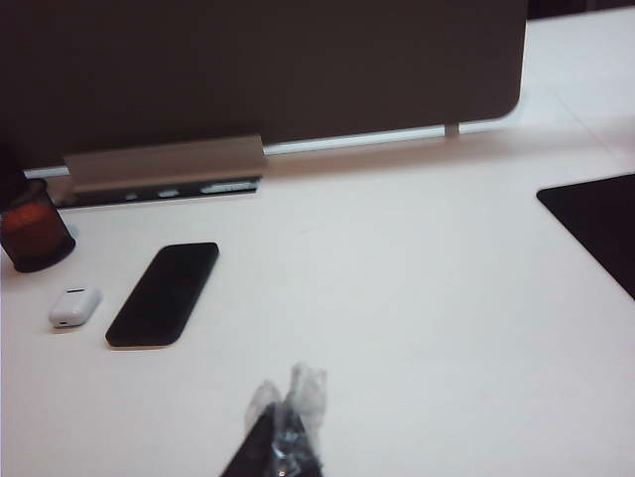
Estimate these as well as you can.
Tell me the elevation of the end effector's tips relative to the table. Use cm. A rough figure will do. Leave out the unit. 24
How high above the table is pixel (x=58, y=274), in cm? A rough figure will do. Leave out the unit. 0
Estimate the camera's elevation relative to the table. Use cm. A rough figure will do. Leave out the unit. 32
